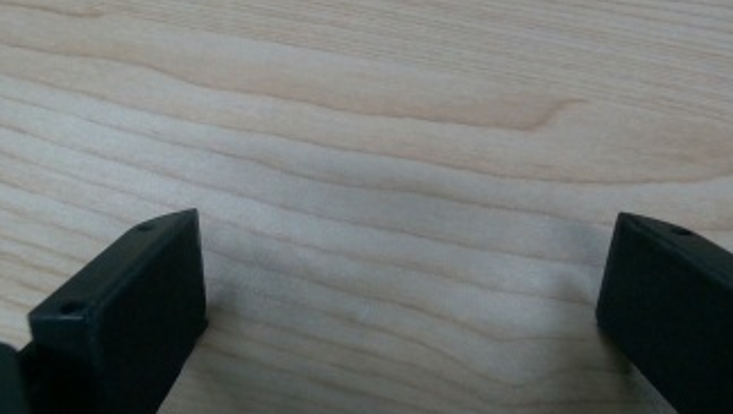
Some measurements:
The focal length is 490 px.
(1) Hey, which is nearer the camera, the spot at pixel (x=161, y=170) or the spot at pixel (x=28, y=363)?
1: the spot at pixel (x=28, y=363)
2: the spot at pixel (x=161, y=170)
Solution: 1
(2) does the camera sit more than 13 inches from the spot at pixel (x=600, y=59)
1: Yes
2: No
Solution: 2
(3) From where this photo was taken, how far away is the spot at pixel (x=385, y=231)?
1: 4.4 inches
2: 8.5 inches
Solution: 1
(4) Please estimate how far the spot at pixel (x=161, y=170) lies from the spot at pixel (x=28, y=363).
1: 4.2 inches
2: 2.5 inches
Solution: 2
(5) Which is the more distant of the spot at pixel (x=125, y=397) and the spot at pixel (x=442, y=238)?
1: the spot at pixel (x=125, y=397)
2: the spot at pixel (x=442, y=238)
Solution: 2
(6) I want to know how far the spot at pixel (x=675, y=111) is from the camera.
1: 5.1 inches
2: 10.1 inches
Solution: 1
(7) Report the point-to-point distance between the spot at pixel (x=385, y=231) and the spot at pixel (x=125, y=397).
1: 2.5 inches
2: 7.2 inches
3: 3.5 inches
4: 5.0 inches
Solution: 1
